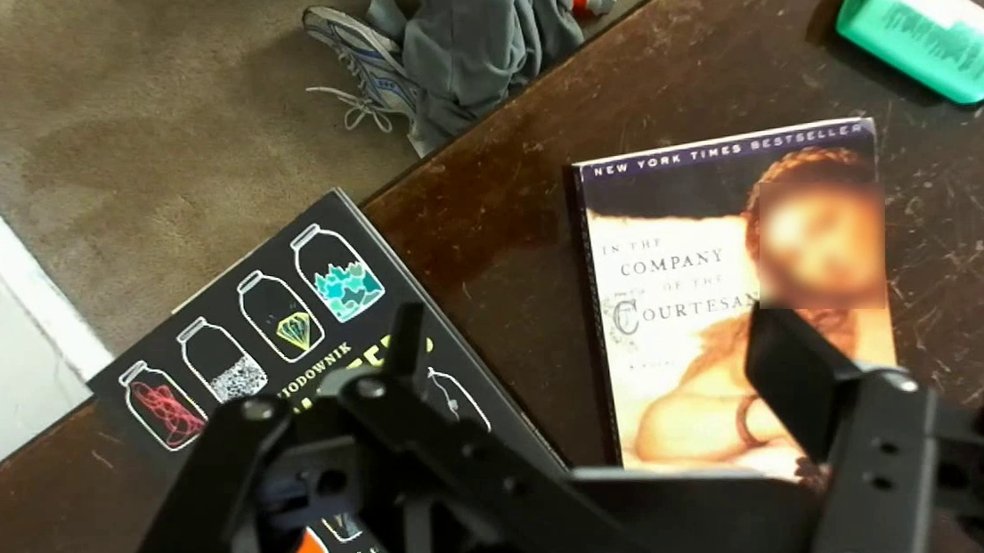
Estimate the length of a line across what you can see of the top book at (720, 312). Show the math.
Actual size ~ 13.9 cm
Endpoints: (597, 330), (885, 289)
Size in the image = sqrt((885 - 597)**2 + (330 - 289)**2) = 291 px
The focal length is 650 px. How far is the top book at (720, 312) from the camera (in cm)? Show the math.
Distance = focal length * actual size / size in the image = 650 * 13.9 / 291 = 31.0 cm
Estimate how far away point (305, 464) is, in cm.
11.1
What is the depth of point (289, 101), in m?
1.091
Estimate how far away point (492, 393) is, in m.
0.313
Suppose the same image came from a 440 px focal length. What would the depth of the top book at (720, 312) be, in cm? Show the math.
Distance = focal length * actual size / size in the image = 440 * 13.9 / 291 = 21.0 cm
